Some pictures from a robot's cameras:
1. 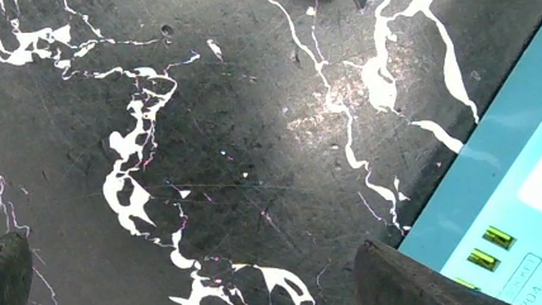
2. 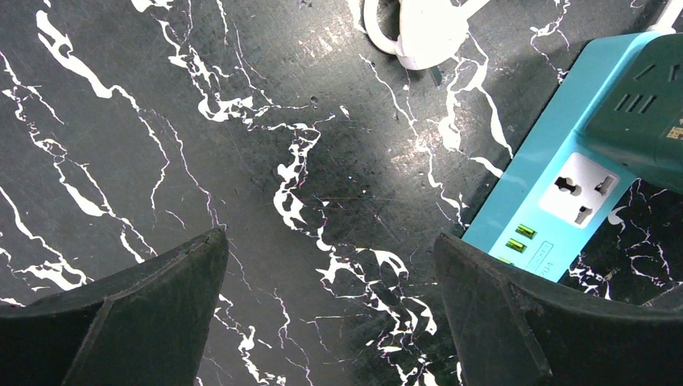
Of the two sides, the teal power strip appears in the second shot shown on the right.
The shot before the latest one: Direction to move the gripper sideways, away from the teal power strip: left.
